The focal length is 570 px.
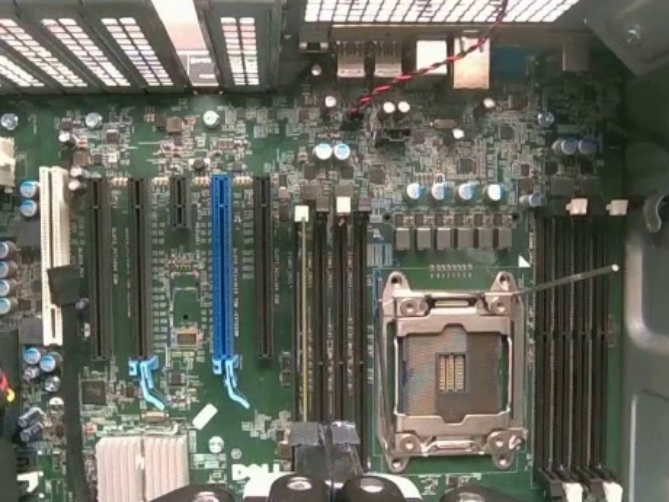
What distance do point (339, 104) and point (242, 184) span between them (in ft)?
0.209

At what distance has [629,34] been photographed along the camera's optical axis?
0.782 feet

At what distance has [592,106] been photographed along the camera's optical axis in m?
0.309

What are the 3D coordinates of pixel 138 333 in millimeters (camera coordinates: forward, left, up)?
(277, 97, -41)

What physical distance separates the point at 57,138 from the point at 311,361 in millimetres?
170

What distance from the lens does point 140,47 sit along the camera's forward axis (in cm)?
21.8

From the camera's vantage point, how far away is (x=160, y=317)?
0.935ft

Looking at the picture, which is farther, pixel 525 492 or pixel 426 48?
pixel 525 492

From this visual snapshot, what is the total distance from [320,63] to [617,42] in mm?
130

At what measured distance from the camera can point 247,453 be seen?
0.952ft

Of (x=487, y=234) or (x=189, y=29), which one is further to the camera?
(x=487, y=234)

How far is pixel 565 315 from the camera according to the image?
0.303 meters

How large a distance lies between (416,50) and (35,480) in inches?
11.14

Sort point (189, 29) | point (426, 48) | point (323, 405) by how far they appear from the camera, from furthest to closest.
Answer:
1. point (323, 405)
2. point (426, 48)
3. point (189, 29)

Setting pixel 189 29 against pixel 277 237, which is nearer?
pixel 189 29

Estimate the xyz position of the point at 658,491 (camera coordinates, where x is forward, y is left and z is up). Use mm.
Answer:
(287, -157, -117)

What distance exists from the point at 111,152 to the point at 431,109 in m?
0.164

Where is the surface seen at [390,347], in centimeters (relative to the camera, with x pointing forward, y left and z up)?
(29.6, -2.8, -4.9)

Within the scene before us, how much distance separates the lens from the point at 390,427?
0.295m

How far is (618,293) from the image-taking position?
1.022 ft

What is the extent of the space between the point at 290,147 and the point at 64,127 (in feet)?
0.373

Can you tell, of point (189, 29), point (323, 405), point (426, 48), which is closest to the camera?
point (189, 29)

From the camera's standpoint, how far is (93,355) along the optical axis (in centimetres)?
27.1
